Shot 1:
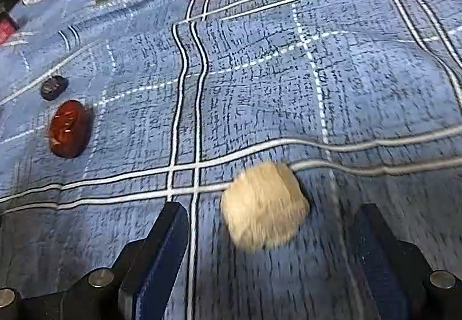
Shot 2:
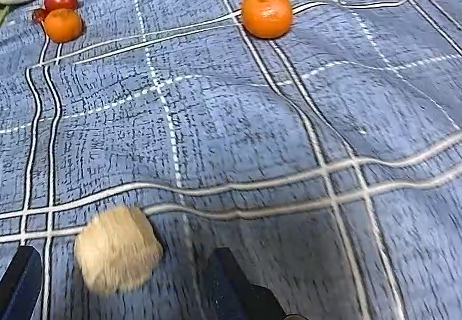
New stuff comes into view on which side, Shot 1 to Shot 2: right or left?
right

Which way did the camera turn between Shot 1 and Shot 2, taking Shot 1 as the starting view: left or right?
right

